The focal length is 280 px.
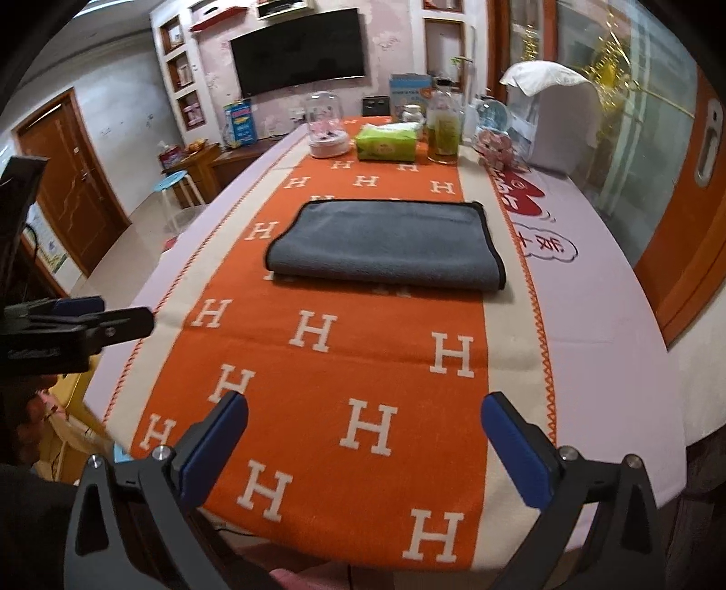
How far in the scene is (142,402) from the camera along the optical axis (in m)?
0.25

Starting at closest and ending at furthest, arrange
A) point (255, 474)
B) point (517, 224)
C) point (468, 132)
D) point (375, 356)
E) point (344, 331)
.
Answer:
point (255, 474)
point (375, 356)
point (344, 331)
point (517, 224)
point (468, 132)

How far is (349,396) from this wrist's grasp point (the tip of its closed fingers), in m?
0.13

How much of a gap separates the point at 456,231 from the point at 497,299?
0.399 ft

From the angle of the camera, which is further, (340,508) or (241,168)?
(241,168)

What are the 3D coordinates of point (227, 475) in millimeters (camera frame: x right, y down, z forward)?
(-129, 154, 205)

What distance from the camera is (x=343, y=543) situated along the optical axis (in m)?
0.17

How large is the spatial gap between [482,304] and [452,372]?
3.80 inches

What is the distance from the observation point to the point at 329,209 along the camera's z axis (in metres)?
0.43

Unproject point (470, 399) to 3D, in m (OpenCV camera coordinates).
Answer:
(0.099, 0.082, 0.236)

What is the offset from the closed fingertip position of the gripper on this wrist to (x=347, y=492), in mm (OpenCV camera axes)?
(-15, 113, 67)

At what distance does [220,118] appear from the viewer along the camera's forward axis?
192.2 centimetres

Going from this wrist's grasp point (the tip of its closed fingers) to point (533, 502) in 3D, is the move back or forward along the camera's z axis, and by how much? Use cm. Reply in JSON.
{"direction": "back", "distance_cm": 6.8}

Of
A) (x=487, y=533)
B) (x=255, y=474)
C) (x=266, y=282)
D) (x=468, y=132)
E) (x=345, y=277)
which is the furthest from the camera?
(x=468, y=132)

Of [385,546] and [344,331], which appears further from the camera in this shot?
[344,331]

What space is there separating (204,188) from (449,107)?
7.859ft

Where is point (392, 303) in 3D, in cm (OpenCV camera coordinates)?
(3.2, -1.0, 31.4)

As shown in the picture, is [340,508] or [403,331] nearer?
[340,508]

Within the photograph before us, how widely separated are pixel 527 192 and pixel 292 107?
2.27 metres

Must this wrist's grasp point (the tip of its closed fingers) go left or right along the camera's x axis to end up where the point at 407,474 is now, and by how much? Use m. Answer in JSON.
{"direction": "right", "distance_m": 0.035}

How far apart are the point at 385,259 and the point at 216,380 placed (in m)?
0.24

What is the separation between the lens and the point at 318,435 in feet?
0.75

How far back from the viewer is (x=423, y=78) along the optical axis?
567mm

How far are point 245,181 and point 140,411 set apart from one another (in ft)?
1.85

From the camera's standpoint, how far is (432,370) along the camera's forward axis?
260 mm

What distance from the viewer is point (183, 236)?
0.47 metres

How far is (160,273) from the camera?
403 mm
